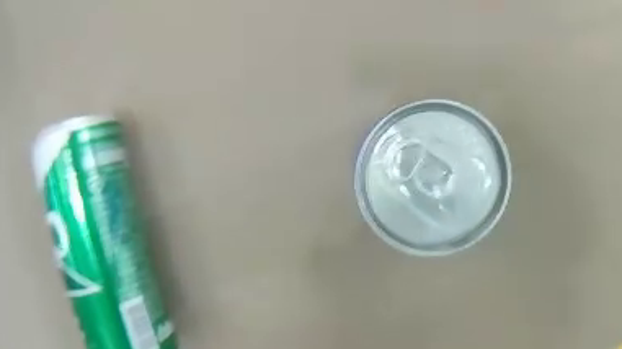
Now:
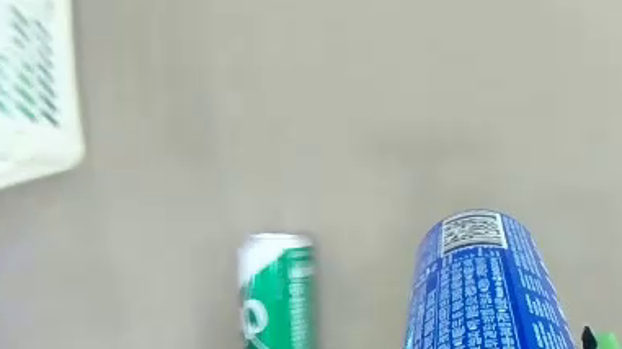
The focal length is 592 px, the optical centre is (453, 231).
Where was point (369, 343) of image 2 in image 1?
[232, 240]
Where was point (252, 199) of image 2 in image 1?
[51, 89]
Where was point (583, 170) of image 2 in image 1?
out of view
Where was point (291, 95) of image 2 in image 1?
out of view
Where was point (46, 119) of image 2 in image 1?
out of view
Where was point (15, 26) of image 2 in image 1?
out of view
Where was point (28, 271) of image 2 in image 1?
out of view
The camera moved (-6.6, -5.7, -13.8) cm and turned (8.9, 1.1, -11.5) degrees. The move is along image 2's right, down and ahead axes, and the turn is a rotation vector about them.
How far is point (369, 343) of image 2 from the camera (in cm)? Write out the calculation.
Same point in image 1: (232, 240)
Lens distortion: too large to triangulate
Depth by eye ≈ 44.1 cm
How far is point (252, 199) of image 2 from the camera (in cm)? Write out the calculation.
Same point in image 1: (51, 89)
Lens distortion: too large to triangulate
Depth by eye ≈ 41.8 cm
